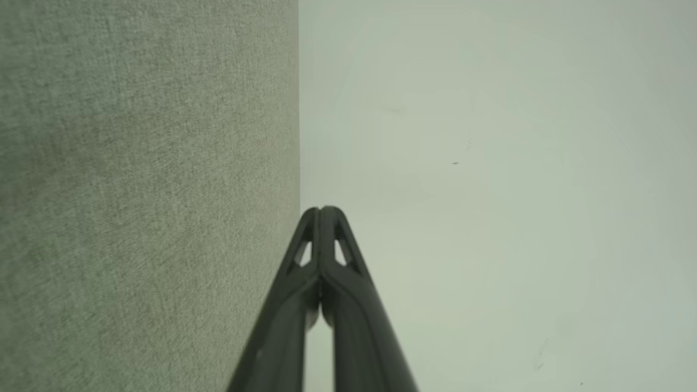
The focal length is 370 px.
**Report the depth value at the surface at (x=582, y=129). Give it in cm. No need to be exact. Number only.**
37

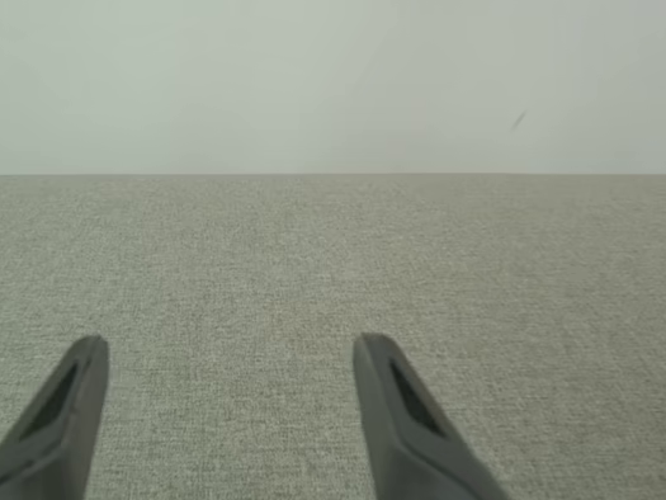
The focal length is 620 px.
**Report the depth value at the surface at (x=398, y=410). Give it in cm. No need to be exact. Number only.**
9

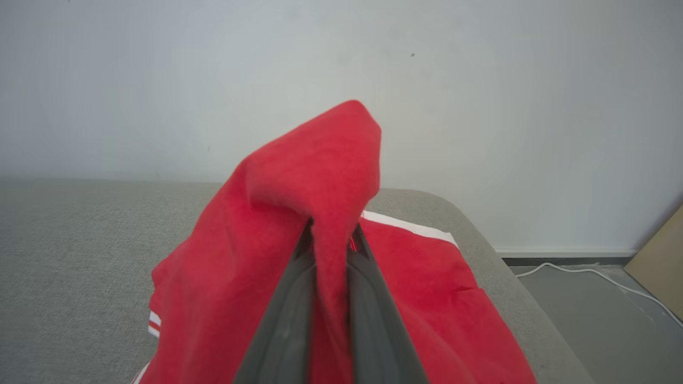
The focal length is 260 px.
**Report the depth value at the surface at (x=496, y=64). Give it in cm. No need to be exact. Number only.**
49

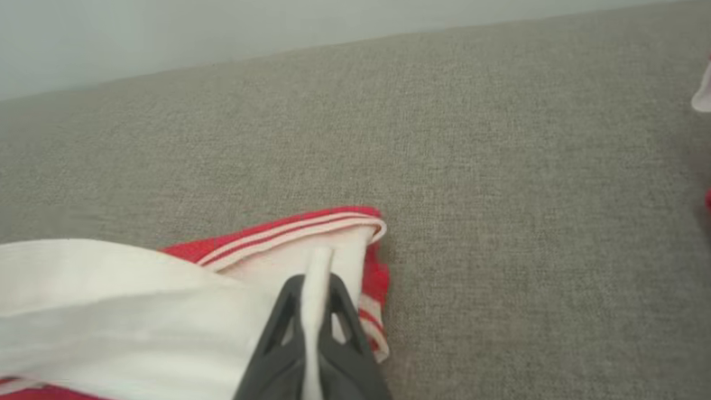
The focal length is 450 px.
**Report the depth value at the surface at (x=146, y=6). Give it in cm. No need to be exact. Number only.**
49

